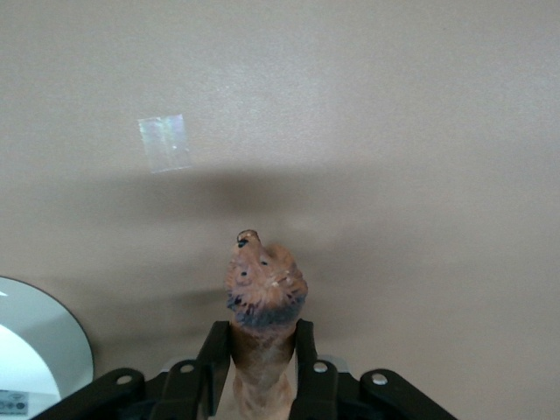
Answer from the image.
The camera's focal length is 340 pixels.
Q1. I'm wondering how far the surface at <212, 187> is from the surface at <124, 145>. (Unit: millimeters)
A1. 52 millimeters

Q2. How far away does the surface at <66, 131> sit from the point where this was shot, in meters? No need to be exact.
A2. 0.18 meters

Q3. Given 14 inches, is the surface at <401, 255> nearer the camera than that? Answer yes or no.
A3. yes

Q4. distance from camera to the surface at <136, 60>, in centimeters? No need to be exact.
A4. 18 centimeters

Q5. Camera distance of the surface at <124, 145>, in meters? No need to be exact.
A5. 0.19 meters

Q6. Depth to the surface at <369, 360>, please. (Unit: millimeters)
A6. 230 millimeters

